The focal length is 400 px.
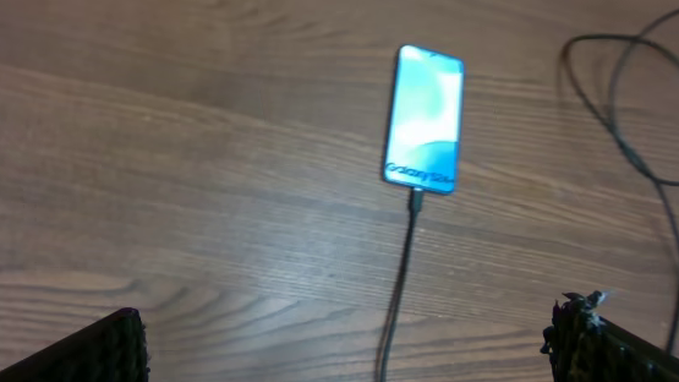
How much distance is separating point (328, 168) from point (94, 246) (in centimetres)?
20.7

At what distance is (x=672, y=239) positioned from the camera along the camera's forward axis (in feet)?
1.498

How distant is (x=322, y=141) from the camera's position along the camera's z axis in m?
0.386

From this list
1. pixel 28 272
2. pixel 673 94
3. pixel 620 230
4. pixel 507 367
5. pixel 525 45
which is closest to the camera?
pixel 28 272

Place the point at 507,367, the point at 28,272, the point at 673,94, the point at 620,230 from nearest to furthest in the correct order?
the point at 28,272
the point at 507,367
the point at 620,230
the point at 673,94

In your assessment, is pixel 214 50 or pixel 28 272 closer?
pixel 28 272

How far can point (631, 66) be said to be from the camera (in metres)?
0.517

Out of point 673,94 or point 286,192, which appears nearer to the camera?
point 286,192

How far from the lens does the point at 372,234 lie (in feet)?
1.225

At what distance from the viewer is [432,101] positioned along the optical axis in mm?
418

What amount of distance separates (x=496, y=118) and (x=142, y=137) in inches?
14.25

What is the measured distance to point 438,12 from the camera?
1.522ft

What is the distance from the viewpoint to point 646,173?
1.547 feet

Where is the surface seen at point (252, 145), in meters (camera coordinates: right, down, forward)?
(-0.081, -0.043, 0.368)

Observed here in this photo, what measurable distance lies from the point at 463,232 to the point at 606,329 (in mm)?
329

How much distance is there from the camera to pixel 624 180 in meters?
0.463

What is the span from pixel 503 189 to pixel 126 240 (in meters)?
0.363

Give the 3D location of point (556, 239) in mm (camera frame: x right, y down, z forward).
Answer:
(229, 51, 420)

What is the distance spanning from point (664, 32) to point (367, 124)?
18.77 inches

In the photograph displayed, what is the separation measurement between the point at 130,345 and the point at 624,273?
49.4 cm

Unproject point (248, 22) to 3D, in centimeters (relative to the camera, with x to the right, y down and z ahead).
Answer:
(-9.2, -17.1, 40.1)

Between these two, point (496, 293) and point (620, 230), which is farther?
point (620, 230)

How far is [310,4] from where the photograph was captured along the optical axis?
0.425 m
